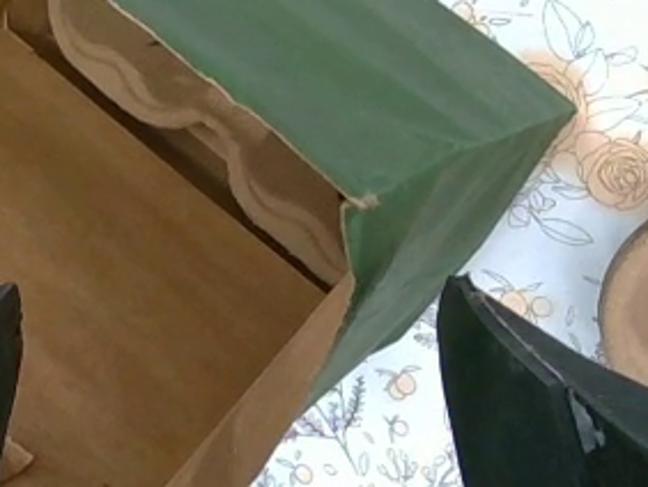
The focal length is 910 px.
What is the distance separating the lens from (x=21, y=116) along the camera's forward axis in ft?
1.067

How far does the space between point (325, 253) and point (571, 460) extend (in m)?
0.261

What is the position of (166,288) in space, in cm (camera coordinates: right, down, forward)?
(-5.1, 1.4, 28.9)

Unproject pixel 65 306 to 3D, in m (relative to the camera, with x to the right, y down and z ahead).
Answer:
(-0.073, 0.018, 0.251)

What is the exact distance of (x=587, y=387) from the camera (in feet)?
0.340

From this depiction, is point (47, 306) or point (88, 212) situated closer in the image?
point (47, 306)

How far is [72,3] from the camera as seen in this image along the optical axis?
381 mm

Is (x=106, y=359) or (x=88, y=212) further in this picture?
(x=88, y=212)

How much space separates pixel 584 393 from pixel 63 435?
145mm

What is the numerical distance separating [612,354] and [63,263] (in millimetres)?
181

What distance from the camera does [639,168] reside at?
353 mm

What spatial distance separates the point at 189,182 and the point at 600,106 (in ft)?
0.545

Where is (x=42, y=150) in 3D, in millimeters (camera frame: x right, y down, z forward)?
(-101, -33, 314)

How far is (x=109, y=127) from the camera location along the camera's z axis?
1.192 feet

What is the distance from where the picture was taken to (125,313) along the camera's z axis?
0.265m

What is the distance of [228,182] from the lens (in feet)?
1.214

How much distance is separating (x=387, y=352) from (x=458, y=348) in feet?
0.860

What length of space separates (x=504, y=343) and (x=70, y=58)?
30.7 cm

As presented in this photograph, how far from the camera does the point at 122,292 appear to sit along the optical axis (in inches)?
10.75

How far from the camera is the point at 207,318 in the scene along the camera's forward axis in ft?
0.945
